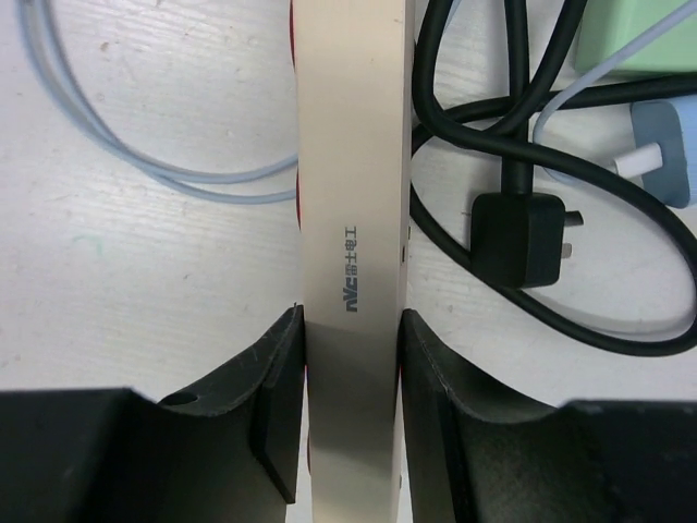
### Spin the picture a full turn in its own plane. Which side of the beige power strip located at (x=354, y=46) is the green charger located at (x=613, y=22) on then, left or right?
Right

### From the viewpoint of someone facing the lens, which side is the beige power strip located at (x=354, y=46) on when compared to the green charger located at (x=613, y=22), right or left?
Right

